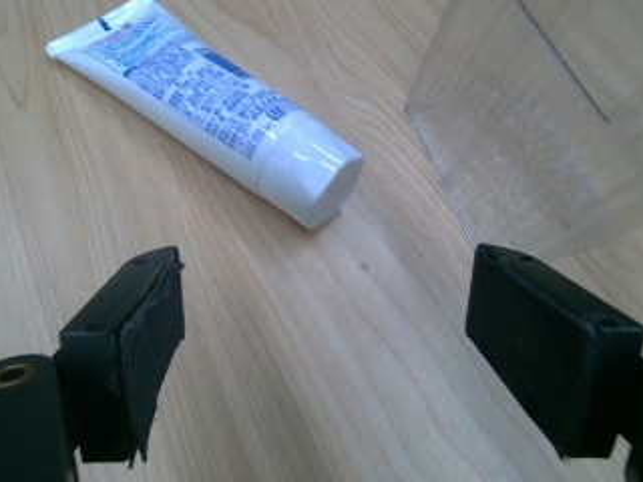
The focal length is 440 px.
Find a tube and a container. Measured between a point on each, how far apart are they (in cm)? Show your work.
Tube: at (209, 109), depth ≈ 17.4 cm
Container: at (565, 121), depth ≈ 13.4 cm
Offset in the image plane ≈ 11.8 cm
Depth offset = 17.4 − 13.4 = 4.0 cm
Distance = √(offset in the image plane² + depth offset²) = √(11.8² + 4.0²) = 12.5 cm
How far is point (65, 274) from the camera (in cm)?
17.2
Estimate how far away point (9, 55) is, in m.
0.212
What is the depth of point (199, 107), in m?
0.176
